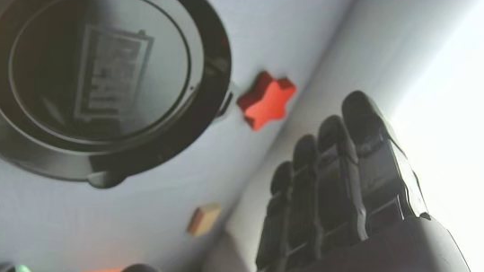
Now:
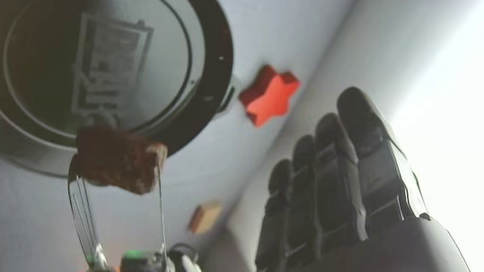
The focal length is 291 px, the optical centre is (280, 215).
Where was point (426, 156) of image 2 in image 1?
[421, 159]
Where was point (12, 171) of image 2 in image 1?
[16, 175]
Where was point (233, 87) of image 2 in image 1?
[231, 93]
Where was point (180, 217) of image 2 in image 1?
[180, 219]
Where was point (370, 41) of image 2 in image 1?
[364, 48]
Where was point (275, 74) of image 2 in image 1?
[272, 79]
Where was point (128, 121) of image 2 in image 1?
[129, 126]
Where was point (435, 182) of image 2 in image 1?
[430, 185]
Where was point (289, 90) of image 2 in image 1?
[286, 95]
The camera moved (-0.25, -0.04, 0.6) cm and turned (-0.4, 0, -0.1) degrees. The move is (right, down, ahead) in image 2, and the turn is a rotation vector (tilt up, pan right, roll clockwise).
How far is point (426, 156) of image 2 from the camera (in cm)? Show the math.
In image 1: (421, 159)
Lens distortion: small
Corrected for the turn = (421, 159) rotated by (0.4, 0, 0.1) degrees = (421, 157)
Disparity in x = 421 - 426 = -5 px, too small to triangulate
Estimated depth ≈ 27.8 cm
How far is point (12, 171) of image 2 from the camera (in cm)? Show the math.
In image 1: (16, 175)
Lens distortion: small
Corrected for the turn = (16, 175) rotated by (0.4, 0, 0.1) degrees = (16, 172)
Disparity in x = 16 - 12 = 4 px, too small to triangulate
Estimated depth ≈ 18.6 cm
